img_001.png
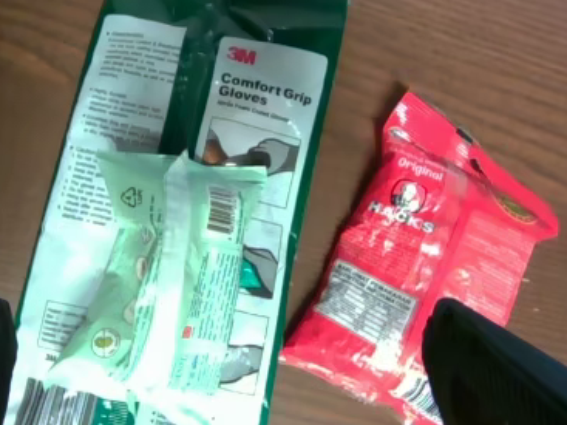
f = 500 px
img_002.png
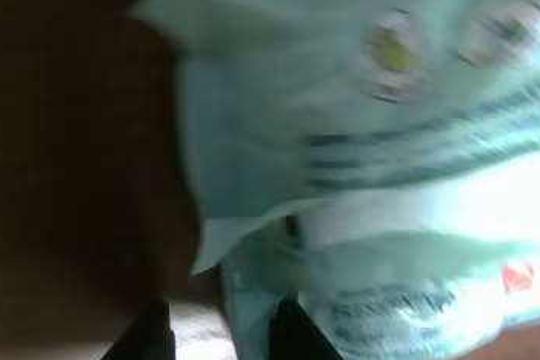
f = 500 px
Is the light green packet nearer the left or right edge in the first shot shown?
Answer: left
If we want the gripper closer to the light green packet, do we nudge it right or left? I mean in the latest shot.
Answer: right
